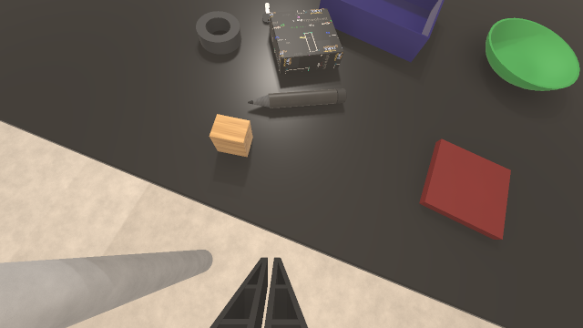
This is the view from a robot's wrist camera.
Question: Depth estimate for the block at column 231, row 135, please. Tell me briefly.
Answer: Approximately 21.8 cm.

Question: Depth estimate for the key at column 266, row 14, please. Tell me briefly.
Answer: Approximately 32.8 cm.

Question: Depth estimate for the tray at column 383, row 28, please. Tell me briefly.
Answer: Approximately 30.1 cm.

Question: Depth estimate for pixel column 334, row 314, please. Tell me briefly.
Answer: Approximately 89.4 cm.

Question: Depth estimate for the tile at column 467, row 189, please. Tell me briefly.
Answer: Approximately 25.0 cm.

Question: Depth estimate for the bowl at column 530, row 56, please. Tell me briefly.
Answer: Approximately 34.0 cm.

